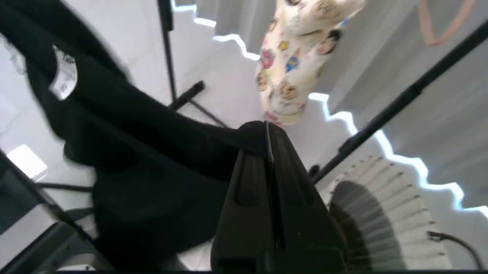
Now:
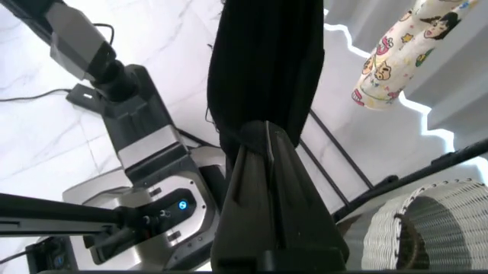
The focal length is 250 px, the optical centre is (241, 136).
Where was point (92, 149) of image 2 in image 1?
out of view
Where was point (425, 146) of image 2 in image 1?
[333, 130]
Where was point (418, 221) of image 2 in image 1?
[345, 203]
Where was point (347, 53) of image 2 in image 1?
[243, 60]
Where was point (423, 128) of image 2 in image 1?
[326, 114]
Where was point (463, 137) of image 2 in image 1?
[359, 114]
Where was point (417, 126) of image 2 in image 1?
[321, 114]
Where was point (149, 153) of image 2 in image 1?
[15, 250]
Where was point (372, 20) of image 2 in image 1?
[257, 26]
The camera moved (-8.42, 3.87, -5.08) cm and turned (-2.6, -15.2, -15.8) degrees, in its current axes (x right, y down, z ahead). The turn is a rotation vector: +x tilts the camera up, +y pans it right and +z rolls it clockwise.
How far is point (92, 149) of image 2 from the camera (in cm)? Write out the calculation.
In image 1: out of view, so can't triangulate
Depth ≈ 109.8 cm
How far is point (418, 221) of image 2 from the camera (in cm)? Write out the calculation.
In image 1: (345, 203)
Lens distortion: small
With the camera's turn undone = (345, 203) rotated by (2.6, 15.2, 15.8) degrees = (406, 239)
Shift in y = 239 − 221 = 18 px
Pixels from centre = 239 − 136 = 103 px
Depth = (focal length × move down − pixels from centre × move ahead) ÷ shift = (250 × 3.87 − 103 × (-5.08)) ÷ 18 = (967.5 − (-523.24)) ÷ 18 = 1490.74 ÷ 18 = 82.8 cm
